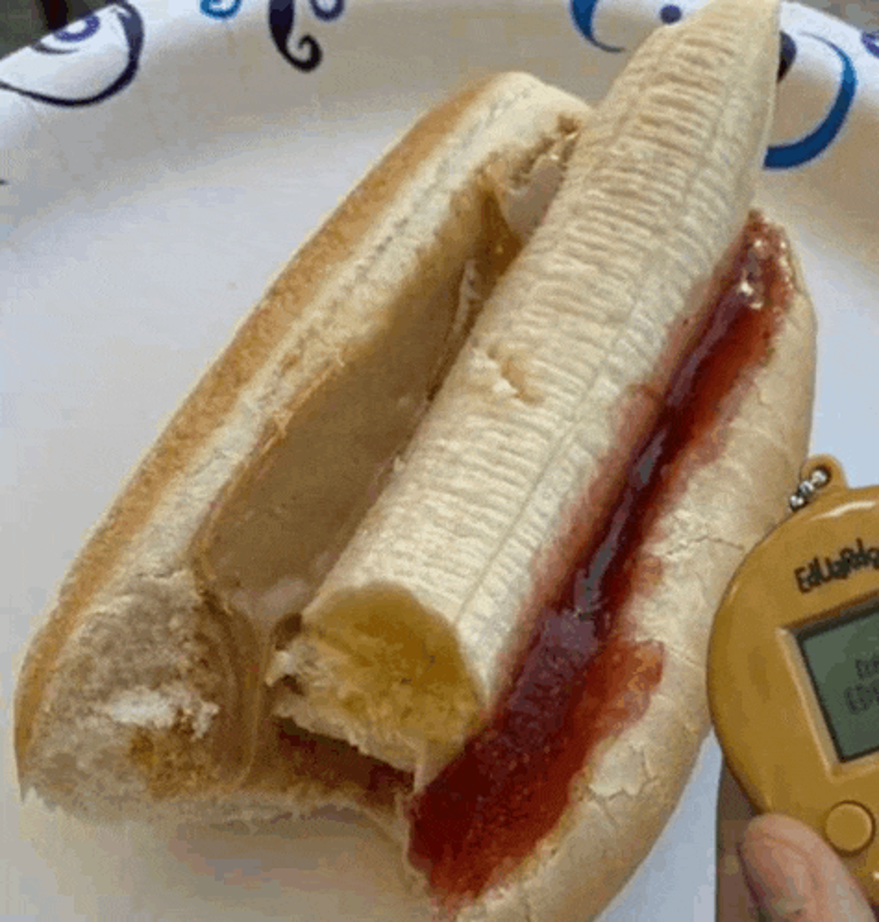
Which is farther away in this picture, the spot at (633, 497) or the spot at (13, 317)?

spot at (13, 317)

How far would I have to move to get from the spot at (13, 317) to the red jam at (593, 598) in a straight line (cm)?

13.1

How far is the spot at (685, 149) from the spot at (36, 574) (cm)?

12.5

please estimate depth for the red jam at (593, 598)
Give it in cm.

31.4

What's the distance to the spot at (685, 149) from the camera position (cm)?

32.5

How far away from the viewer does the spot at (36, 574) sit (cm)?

35.7

